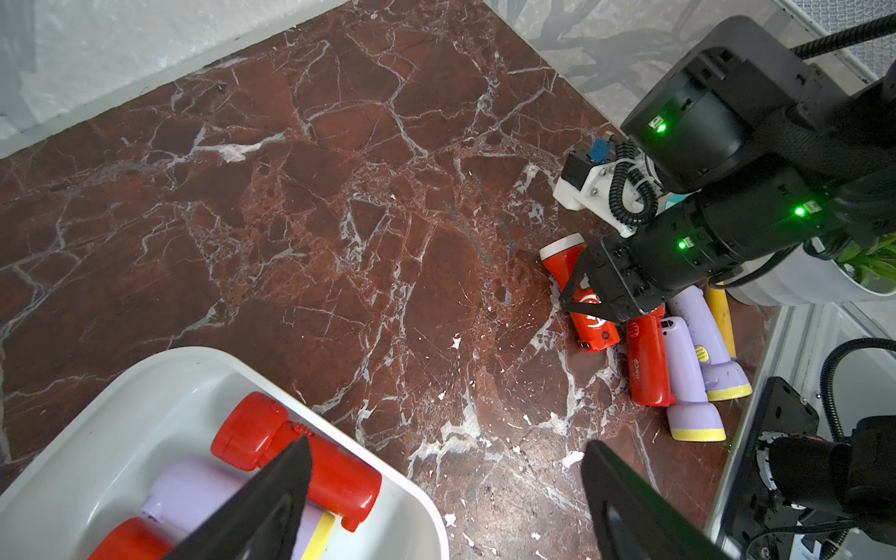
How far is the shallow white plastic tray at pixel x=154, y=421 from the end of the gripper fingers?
26.7 cm

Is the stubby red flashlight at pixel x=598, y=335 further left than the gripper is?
No

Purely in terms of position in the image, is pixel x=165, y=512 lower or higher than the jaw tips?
Lower

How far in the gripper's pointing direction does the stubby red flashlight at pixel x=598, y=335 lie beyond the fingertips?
20.8 cm

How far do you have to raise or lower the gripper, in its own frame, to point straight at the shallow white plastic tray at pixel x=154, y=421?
10.9 cm down

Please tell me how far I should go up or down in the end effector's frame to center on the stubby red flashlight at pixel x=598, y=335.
11.3 cm down

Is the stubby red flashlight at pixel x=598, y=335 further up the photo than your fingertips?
Yes

